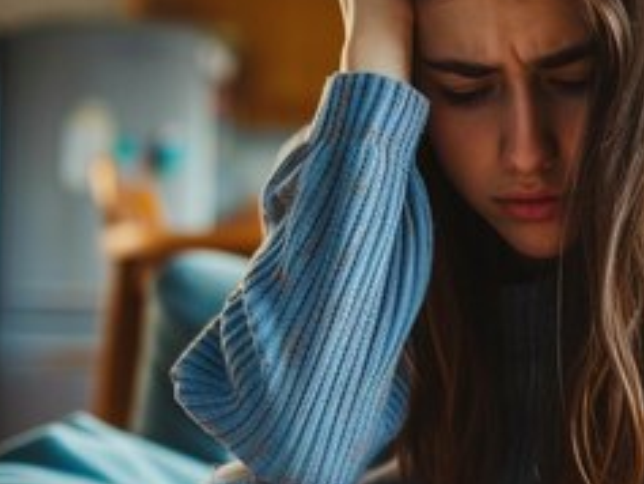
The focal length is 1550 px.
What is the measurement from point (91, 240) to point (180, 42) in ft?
2.12

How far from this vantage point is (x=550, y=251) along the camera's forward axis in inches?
45.0

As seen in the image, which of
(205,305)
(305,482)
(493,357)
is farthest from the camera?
(205,305)

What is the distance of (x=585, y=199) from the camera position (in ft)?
3.50

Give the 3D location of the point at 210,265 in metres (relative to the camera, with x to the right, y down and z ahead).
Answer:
(-0.12, 0.02, 1.70)

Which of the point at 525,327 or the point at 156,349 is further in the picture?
the point at 156,349

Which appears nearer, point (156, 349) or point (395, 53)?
point (395, 53)

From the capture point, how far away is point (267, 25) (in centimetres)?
517

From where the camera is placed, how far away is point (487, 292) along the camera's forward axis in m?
1.24

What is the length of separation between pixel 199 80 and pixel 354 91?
142 inches

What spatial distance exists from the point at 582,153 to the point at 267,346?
257 mm

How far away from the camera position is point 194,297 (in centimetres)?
163

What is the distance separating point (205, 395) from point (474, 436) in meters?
0.22

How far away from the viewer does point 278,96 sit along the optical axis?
17.0ft

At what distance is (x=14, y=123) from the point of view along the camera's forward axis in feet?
15.5

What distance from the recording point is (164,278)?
5.48 feet

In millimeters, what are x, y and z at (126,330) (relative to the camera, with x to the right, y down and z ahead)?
(-285, 129, 2302)

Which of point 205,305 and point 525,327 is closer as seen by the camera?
point 525,327

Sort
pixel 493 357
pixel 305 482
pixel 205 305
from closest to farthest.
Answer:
pixel 305 482, pixel 493 357, pixel 205 305

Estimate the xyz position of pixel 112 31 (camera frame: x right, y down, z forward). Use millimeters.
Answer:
(-621, -628, 4653)

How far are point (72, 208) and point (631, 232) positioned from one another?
3736mm

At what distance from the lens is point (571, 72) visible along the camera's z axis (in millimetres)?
1102

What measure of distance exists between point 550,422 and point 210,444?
1.73ft
